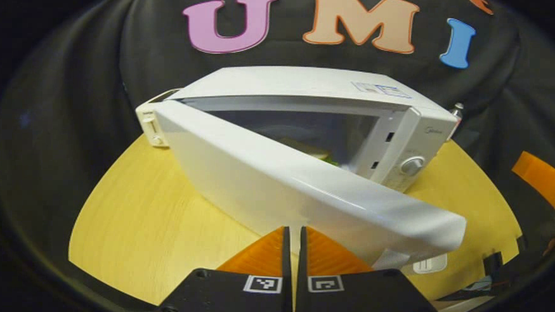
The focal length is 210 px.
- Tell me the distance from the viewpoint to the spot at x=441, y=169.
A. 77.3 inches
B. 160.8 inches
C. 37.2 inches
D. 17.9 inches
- D
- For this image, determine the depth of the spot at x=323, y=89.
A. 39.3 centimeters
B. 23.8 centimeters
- B
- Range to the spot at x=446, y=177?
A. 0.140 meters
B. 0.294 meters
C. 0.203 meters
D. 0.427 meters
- D
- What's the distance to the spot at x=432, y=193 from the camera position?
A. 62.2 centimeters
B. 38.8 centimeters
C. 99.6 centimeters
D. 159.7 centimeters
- B
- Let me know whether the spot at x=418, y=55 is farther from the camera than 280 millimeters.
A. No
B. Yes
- B
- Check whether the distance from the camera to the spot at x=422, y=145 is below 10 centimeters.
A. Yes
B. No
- B
